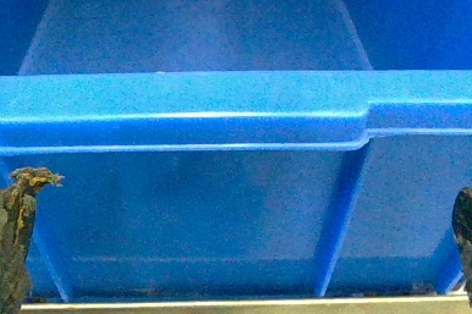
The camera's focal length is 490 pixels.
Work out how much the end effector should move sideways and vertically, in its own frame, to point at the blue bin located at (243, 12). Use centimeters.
3.1 centimeters right / 11.4 centimeters down
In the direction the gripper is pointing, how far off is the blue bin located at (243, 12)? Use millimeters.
397 millimeters
